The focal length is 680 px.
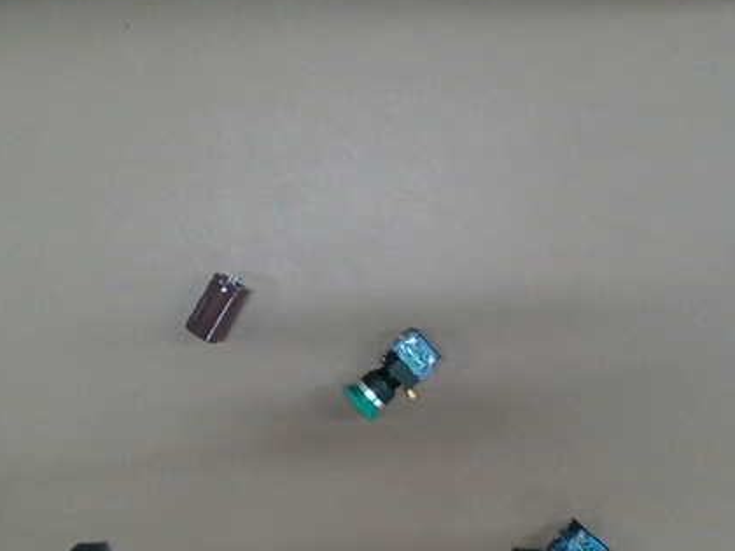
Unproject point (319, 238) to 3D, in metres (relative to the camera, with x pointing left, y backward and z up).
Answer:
(0.040, -0.558, 0.030)

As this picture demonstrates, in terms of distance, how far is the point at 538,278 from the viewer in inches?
22.16

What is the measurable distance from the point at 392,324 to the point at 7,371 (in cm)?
32.5

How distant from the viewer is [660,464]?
0.571 metres

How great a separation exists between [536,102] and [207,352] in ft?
1.110

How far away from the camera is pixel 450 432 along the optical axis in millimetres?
567

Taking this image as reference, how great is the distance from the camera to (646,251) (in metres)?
0.563

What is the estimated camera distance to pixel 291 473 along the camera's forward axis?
1.856ft

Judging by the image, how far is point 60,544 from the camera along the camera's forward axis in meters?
0.564

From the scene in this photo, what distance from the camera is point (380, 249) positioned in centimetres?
56.0

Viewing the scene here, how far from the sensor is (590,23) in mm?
556

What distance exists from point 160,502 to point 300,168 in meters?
0.306

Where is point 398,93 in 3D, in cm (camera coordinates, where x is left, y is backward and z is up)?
(-2.4, -55.5, 14.6)

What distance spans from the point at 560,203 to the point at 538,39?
13.3 centimetres
